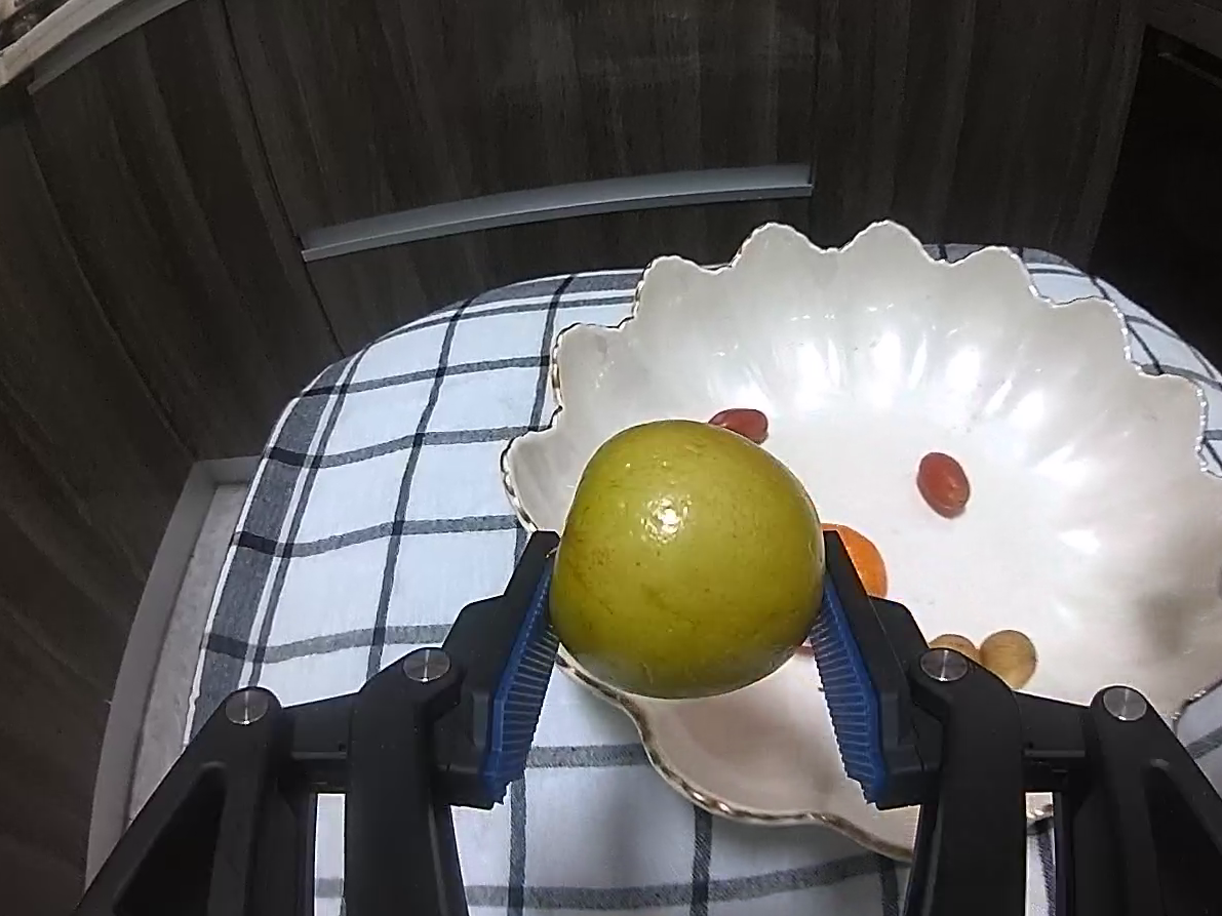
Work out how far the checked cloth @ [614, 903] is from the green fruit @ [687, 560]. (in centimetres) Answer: The distance separating the checked cloth @ [614, 903] and the green fruit @ [687, 560] is roughly 15.8 cm.
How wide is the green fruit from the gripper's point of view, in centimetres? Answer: The real-world width of the green fruit is close to 4.1 cm.
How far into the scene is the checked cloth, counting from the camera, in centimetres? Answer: Along the camera's viewing axis, the checked cloth is 15.1 cm out.
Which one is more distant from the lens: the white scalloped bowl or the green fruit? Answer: Between the green fruit and the white scalloped bowl, the one that lies farther from the camera is the white scalloped bowl.
